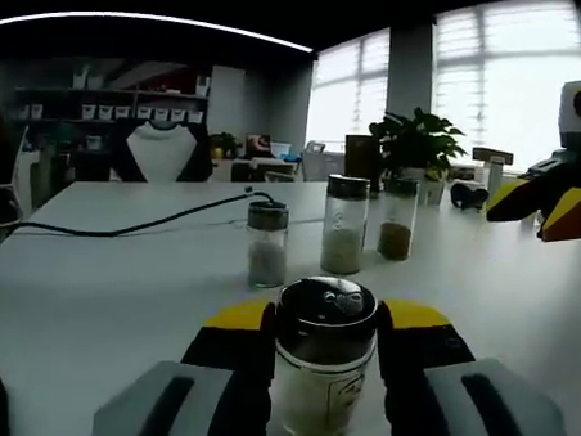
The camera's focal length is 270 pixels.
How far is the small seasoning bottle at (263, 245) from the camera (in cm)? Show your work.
True size ≈ 4.1 cm
Opposite edges: (248, 245), (286, 245)
Size in the image = 286 − 248 = 38 px
Distance from the camera = focal length × true size ÷ size in the image = 270 × 4.1 ÷ 38 = 29.1 cm
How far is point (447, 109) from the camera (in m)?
2.558
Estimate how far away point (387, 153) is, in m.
1.072
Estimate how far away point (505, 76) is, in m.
2.017
